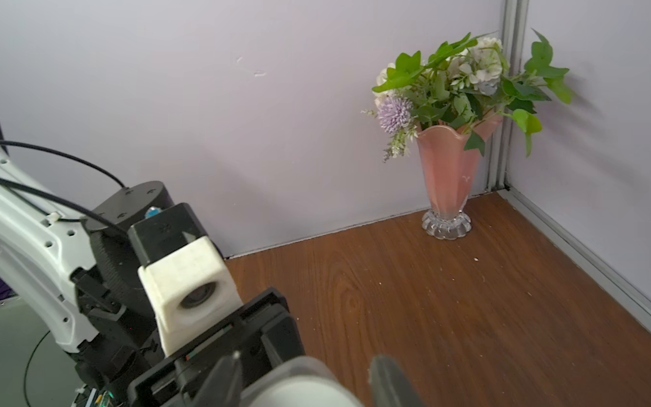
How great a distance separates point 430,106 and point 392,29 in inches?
6.53

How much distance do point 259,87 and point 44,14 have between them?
36.2 cm

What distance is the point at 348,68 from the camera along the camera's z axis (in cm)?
59.6

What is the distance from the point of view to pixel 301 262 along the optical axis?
0.684 m

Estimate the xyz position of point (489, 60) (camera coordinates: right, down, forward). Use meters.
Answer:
(0.233, -0.194, 0.490)

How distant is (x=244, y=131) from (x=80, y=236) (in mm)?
369

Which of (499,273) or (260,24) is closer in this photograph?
(260,24)

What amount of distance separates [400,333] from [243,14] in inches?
21.39

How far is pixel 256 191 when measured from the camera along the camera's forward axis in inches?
26.80

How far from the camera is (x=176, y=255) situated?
15.6 centimetres

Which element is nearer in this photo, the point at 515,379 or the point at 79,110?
the point at 515,379

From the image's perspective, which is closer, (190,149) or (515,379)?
(515,379)

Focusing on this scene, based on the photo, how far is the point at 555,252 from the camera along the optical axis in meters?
0.607

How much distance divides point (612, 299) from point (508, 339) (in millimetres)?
169

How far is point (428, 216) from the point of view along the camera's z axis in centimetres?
69.8

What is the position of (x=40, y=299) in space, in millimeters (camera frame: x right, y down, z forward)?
(-352, 110, 371)

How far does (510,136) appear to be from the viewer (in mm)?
708

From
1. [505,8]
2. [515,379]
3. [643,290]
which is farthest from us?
[505,8]

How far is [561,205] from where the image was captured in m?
0.629

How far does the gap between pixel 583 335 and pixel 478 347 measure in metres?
0.137

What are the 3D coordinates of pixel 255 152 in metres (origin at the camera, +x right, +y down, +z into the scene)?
(-0.142, -0.096, 0.640)

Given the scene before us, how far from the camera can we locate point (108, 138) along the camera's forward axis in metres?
0.579

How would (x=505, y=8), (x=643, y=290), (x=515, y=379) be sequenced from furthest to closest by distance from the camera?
(x=505, y=8) > (x=643, y=290) > (x=515, y=379)
